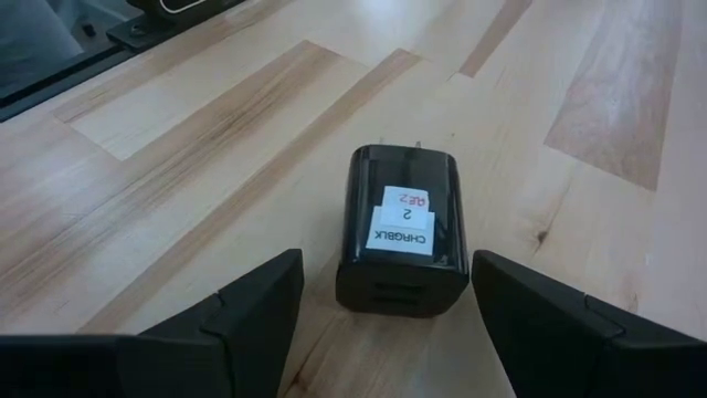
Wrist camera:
Please find the distance between the small black charger block @ (400, 233) and the gripper's fingertips. It's 2.4cm.
